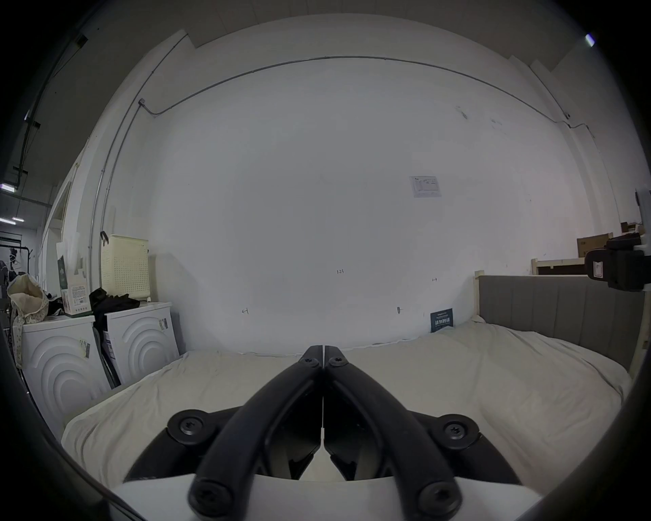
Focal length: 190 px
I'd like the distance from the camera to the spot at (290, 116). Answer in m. 1.239 metres
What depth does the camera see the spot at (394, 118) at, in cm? 120.8 centimetres
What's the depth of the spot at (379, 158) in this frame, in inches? 47.0 inches
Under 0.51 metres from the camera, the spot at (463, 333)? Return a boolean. false
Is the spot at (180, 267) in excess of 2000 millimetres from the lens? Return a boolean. false
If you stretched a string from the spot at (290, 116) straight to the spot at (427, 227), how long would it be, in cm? 133.6 centimetres
